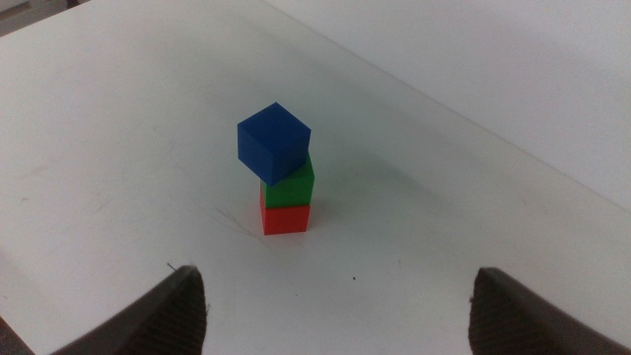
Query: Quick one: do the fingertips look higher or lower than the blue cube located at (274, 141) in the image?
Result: Lower.
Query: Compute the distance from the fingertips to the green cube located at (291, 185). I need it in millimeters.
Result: 346 millimetres.
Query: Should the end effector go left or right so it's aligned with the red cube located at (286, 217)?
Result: Left.
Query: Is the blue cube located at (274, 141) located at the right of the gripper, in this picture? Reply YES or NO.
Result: NO.
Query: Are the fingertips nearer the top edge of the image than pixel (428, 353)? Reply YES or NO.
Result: YES.
